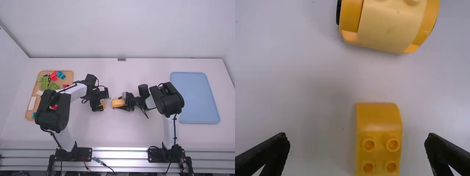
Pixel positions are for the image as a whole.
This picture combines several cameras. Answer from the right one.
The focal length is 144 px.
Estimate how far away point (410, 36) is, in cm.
8.5
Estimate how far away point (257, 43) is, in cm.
10.5
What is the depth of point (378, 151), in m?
0.095
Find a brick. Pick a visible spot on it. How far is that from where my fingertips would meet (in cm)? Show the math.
Where the fingertips would meet: at (356, 141), depth ≈ 9.5 cm
Brick: at (379, 126), depth ≈ 9.6 cm
Ahead = object depth - fingertip depth = 9.6 - 9.5 = 0.1 cm
Right of the fingertips ≈ 1.6 cm
Down from the fingertips ≈ -0.9 cm
Distance = sqrt(ahead^2 + right^2 + down^2) = sqrt(0.1^2 + 1.6^2 + (-0.9)^2) = 1.8 cm
